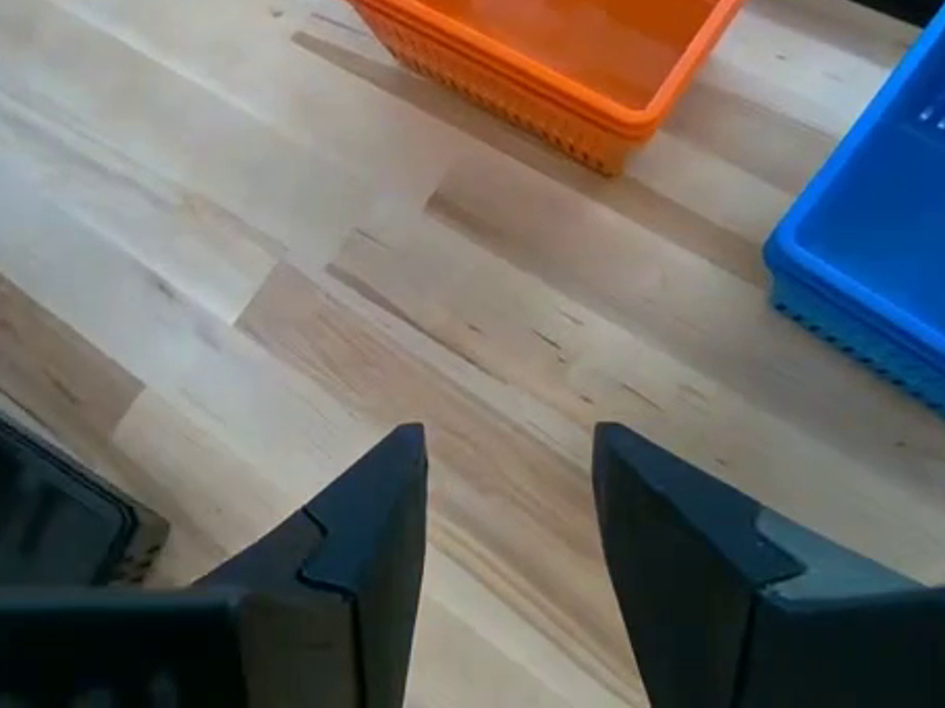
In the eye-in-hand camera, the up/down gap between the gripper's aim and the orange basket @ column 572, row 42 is 7.5 cm up.
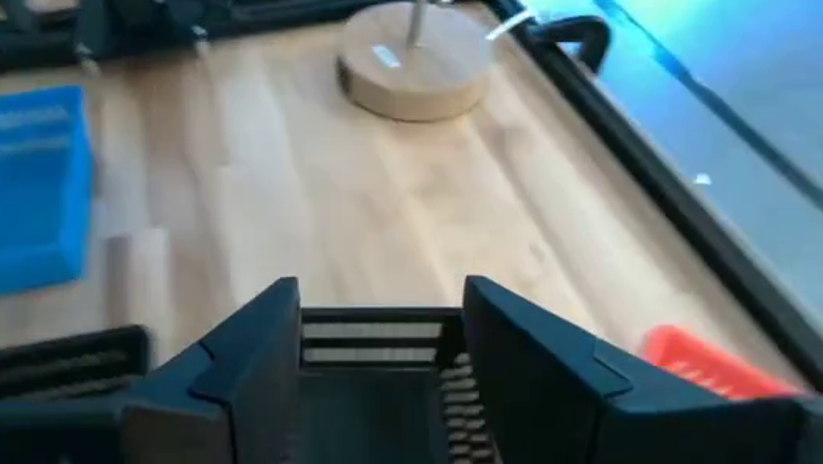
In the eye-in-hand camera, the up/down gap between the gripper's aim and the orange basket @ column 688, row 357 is 10.7 cm down.
